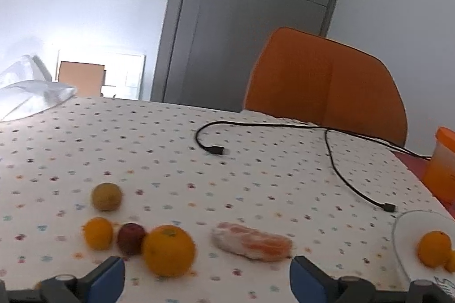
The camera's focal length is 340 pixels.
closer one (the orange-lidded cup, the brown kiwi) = the brown kiwi
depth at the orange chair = 81.1 cm
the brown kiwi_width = 2.9 cm
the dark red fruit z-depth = 24.9 cm
